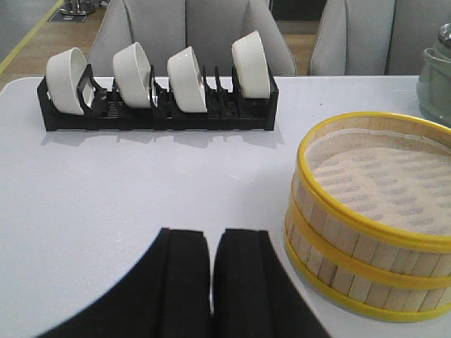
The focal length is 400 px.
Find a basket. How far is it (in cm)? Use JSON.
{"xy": [382, 214], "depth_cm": 43.0}
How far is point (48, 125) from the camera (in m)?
0.702
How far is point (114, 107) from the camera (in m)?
0.747
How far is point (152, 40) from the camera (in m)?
0.988
